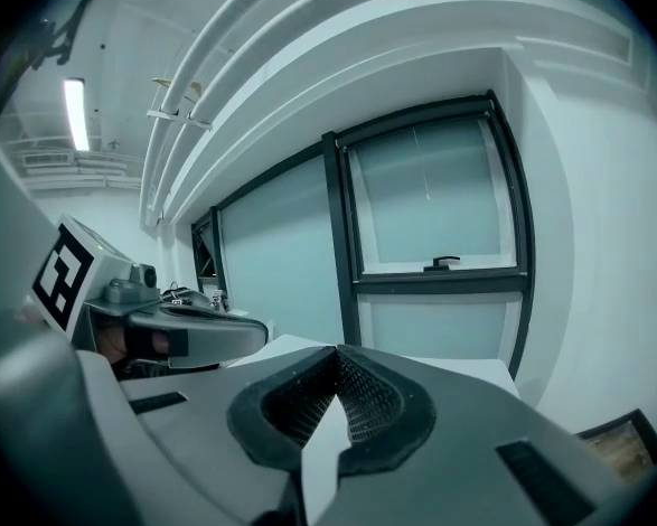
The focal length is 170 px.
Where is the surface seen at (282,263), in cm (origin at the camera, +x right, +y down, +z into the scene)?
(-35.3, 0.4, 128.0)

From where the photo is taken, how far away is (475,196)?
0.580m

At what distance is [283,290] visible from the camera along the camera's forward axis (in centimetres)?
131.4

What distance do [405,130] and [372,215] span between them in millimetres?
484

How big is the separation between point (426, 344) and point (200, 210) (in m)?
2.605

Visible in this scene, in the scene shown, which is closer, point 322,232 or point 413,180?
point 413,180

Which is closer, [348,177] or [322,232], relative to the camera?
[348,177]

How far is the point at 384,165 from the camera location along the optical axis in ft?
2.590

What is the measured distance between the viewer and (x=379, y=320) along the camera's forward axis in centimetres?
91.4

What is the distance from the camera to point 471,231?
61.2 centimetres

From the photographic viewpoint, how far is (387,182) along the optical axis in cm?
79.7

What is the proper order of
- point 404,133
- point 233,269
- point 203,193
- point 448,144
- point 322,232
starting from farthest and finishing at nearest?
point 233,269, point 203,193, point 322,232, point 404,133, point 448,144

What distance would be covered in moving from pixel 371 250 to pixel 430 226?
0.328m

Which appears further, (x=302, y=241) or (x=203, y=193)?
(x=203, y=193)

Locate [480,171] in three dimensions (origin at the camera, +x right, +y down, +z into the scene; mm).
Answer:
(679, -418, 544)

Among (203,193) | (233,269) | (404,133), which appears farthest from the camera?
(233,269)

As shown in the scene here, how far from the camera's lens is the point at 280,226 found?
1243 millimetres

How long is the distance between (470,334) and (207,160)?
2180 millimetres

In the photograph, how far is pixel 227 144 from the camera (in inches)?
40.23

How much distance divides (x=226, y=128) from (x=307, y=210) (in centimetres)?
80.2

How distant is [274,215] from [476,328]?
1.475m

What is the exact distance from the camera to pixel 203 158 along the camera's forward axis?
1.104 meters

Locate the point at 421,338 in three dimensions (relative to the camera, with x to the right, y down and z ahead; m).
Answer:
(0.498, 0.408, 0.790)
